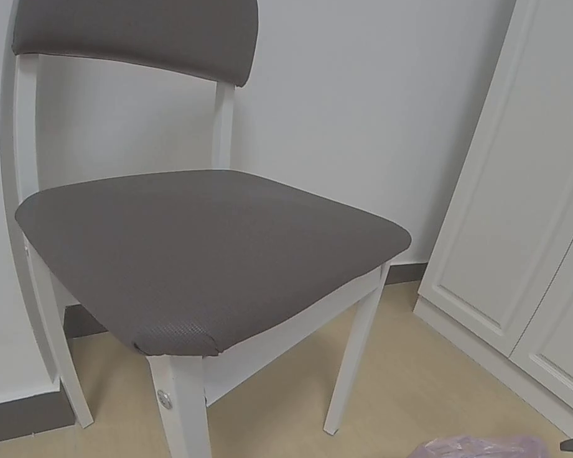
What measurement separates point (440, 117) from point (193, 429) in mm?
1195

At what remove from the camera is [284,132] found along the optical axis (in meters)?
0.857

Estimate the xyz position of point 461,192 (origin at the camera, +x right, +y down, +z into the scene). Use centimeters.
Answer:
(52.6, -13.5, 91.9)

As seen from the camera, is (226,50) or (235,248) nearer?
(235,248)

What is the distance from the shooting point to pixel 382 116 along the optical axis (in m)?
0.975

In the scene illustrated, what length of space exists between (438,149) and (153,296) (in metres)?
1.181

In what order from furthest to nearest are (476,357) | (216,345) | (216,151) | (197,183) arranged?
(476,357) → (216,151) → (197,183) → (216,345)

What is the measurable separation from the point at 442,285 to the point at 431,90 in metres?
0.659

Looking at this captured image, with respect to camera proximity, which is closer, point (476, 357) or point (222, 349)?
point (222, 349)

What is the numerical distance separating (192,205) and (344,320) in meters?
0.752

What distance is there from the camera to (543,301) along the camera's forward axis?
66.5 centimetres

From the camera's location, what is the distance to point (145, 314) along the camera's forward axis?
0.565 feet

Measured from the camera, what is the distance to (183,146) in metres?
0.756

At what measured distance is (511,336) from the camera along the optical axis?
73.2 cm

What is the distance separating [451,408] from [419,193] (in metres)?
0.799

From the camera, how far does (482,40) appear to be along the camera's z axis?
1017mm

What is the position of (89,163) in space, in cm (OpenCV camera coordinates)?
(-41.6, -15.5, 66.9)

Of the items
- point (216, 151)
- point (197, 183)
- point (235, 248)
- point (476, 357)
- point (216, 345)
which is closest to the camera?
point (216, 345)

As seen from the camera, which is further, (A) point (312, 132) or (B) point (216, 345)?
(A) point (312, 132)

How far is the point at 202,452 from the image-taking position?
0.717 ft

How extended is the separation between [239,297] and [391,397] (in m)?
0.652

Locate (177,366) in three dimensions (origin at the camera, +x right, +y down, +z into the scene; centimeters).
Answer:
(-6.9, 7.8, 18.3)

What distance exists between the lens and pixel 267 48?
0.757 metres
